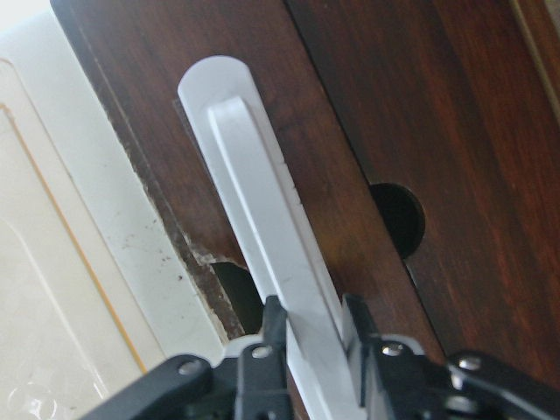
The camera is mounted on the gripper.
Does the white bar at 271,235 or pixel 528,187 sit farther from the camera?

pixel 528,187

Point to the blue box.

no blue box in view

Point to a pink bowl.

pink bowl not visible

